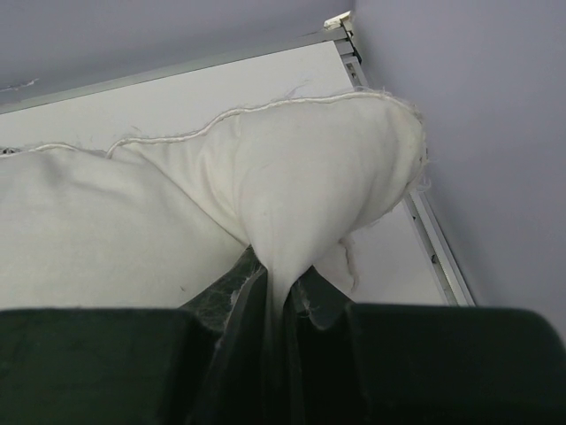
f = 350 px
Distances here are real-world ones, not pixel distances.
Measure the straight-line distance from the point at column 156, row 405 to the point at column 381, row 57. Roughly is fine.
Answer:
roughly 506 mm
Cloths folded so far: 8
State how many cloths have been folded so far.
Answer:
So far, 8 cloths have been folded.
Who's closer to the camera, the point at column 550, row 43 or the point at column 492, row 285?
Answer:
the point at column 550, row 43
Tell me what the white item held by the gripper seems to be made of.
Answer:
Soft woven fabric
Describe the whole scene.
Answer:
Black gripper fingers at the bottom of the view are pinching a piece of white cloth with a stitched, slightly frayed edge. Behind it is a flat white surface bordered by metal rails, with plain greyish-purple surfaces beyond.
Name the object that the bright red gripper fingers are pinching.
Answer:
The fingers are black, not red; they're pinching white cloth.
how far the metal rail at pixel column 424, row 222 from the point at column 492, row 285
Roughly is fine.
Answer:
roughly 94 mm
